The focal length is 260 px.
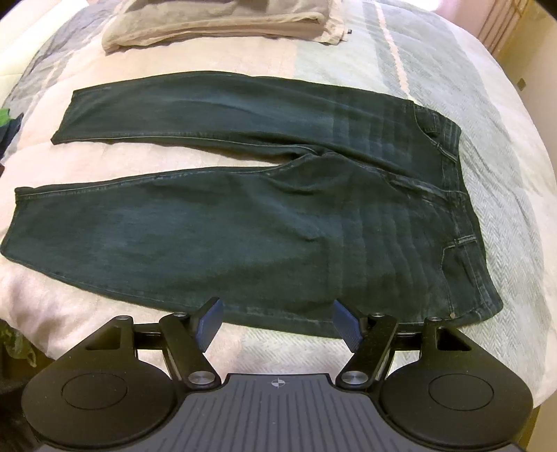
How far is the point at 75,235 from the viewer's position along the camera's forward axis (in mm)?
352

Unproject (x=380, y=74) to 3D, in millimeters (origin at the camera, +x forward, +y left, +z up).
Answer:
(462, -245, 399)

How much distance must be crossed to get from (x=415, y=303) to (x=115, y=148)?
1.904 feet

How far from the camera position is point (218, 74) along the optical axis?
443 mm

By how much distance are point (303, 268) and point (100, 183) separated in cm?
37.7

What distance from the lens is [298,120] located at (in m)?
0.405

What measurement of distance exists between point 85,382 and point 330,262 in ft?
0.932

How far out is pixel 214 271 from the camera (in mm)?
322

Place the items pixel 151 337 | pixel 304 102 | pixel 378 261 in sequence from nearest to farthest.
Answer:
pixel 151 337 → pixel 378 261 → pixel 304 102

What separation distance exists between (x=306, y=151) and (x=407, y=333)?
0.317 metres

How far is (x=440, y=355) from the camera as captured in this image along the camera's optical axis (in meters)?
0.063

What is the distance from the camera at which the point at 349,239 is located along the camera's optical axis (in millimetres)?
311

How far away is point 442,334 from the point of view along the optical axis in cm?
7.6

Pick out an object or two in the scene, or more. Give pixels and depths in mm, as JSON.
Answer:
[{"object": "pants", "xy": [278, 222], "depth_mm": 326}]

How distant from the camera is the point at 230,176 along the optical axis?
347 millimetres

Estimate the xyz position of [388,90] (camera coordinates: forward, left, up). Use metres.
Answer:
(0.445, -0.248, 0.340)

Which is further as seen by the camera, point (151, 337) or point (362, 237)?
point (362, 237)

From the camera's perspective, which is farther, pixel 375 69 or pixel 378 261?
pixel 375 69
